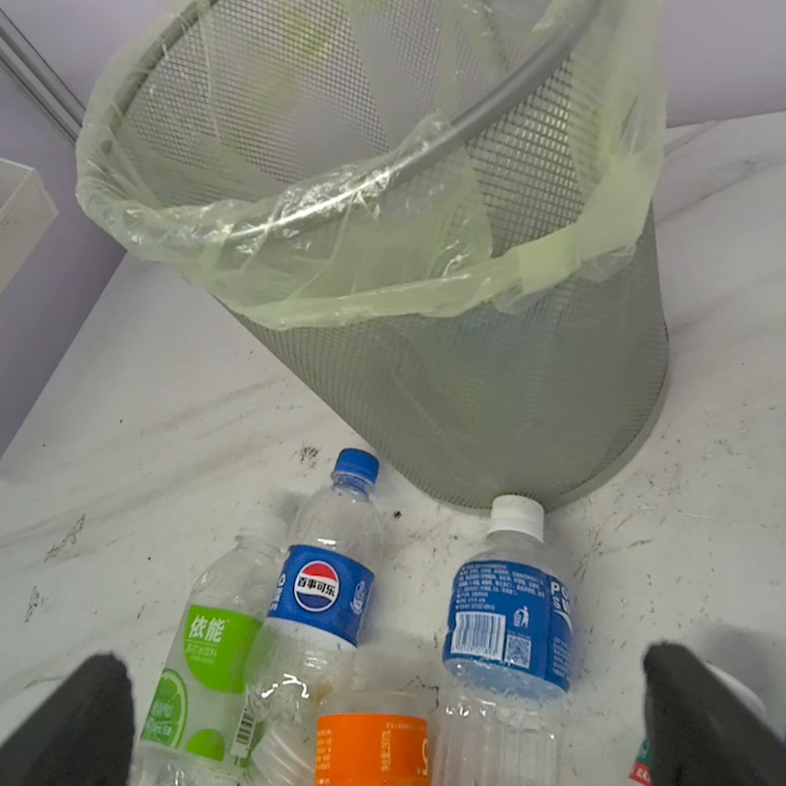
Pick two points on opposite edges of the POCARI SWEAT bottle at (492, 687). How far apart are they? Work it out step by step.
True size: about 6.0 cm
Endpoints: (444, 682), (567, 695)
Size in pixels = sqrt((567 - 444)^2 + (695 - 682)^2) = 124 px
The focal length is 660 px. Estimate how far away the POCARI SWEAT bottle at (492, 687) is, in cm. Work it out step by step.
Distance from the camera = focal length * true size / size in pixels = 660 * 6.0 / 124 = 31.9 cm
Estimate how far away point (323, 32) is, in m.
0.415
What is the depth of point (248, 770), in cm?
35.8
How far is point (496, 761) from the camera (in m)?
0.303
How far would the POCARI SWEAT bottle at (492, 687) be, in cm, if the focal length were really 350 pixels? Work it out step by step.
Distance from the camera = focal length * true size / size in pixels = 350 * 6.0 / 124 = 16.9 cm
